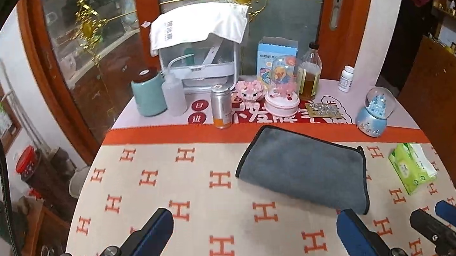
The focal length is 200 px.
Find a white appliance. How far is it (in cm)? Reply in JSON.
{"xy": [199, 47], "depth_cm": 52.3}
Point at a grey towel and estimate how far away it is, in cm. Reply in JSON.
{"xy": [304, 167], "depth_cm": 43.9}
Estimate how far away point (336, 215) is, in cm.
37.5
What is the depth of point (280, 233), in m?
0.351
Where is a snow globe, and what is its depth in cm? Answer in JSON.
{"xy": [375, 114], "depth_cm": 49.0}
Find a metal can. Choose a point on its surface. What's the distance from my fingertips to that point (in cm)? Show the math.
Where the fingertips would meet: pixel (252, 206), depth ≈ 13.1 cm
Metal can: pixel (221, 107), depth ≈ 48.1 cm
Forward = object depth - fingertip depth = 48.1 - 13.1 = 35.0 cm
Right of the fingertips ≈ -7.9 cm
Down from the fingertips ≈ -15.6 cm
Total distance = sqrt(forward^2 + right^2 + down^2) = sqrt(35.0^2 + (-7.9)^2 + (-15.6)^2) = 39.1 cm
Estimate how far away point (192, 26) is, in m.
0.447
